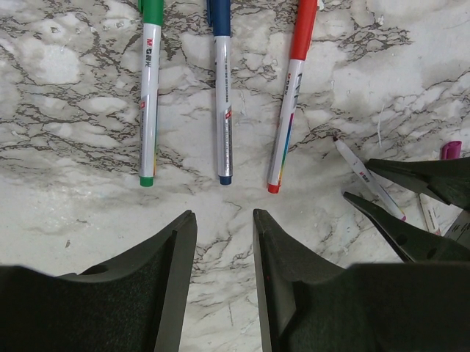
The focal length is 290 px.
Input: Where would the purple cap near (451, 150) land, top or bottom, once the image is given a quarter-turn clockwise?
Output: bottom
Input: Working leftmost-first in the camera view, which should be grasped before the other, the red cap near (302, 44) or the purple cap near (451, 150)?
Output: the red cap
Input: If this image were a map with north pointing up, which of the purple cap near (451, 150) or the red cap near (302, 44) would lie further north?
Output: the red cap
